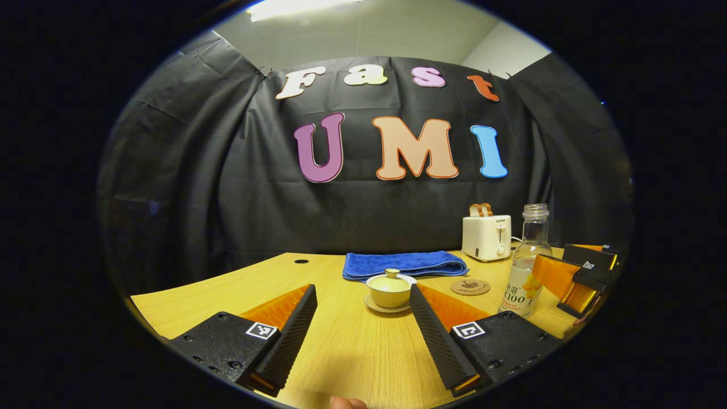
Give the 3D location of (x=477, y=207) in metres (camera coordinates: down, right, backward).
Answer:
(-0.003, 0.391, -0.573)

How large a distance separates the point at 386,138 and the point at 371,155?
4.02 inches

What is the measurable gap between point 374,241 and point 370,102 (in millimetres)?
737

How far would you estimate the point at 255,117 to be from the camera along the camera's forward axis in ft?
2.25

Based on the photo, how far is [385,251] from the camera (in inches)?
30.01

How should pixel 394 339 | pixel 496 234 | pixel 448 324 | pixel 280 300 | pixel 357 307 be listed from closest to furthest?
pixel 448 324 < pixel 280 300 < pixel 394 339 < pixel 357 307 < pixel 496 234

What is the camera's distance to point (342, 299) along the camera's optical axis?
31.6 centimetres

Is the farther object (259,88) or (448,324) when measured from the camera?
(259,88)

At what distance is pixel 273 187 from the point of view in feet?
2.46

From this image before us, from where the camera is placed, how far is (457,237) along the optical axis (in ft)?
2.38

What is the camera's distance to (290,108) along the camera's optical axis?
2.510ft

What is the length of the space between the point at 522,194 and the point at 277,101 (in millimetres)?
1410

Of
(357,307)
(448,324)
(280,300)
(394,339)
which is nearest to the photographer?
(448,324)

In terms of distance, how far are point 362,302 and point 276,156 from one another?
2.505ft

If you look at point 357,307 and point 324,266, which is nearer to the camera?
point 357,307

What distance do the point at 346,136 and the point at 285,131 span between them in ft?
1.03

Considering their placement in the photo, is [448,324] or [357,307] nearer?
[448,324]

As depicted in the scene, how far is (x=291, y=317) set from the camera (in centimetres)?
8.4

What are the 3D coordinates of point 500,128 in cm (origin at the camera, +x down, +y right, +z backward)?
(-49.4, 71.7, -70.3)

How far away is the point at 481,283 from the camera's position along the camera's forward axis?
32.4 centimetres

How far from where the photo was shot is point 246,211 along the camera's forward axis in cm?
65.5

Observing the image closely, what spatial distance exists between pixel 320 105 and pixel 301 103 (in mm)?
115

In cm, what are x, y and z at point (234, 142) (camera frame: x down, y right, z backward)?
(-33.7, -59.9, -61.0)
